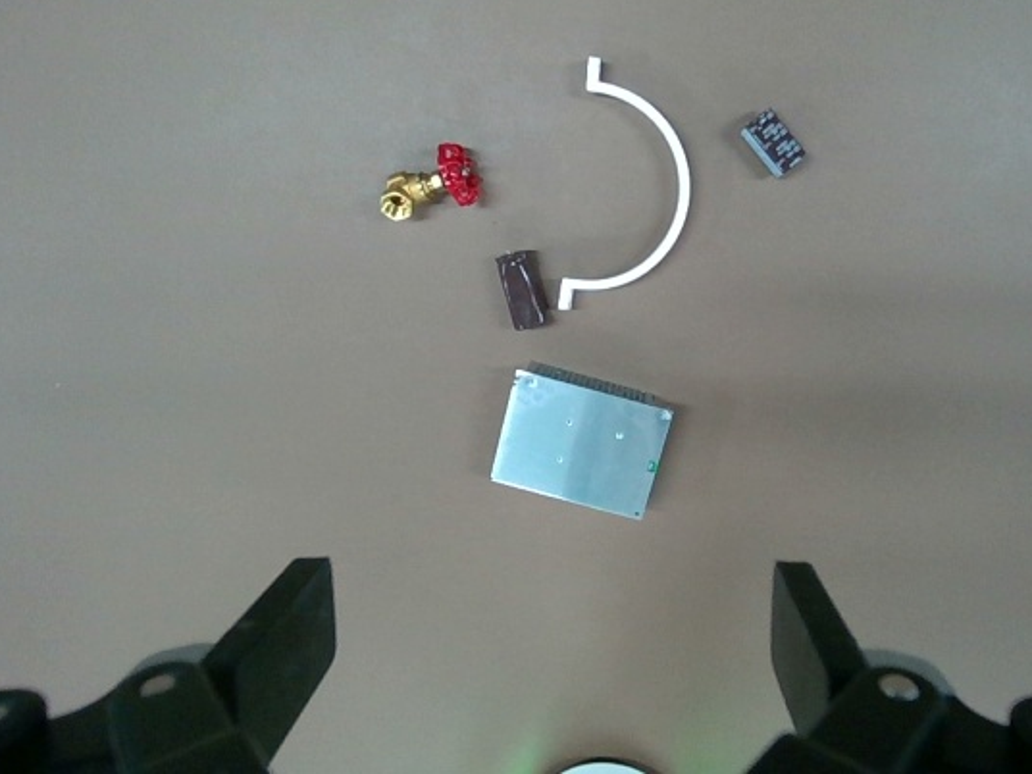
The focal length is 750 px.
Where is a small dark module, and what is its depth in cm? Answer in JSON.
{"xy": [774, 143], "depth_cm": 56.8}
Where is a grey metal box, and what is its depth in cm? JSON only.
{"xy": [582, 439], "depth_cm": 60.5}
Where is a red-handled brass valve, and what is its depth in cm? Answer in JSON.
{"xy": [434, 185], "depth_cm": 58.5}
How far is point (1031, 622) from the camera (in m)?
0.651
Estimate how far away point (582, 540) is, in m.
0.661
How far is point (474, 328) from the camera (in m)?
0.633
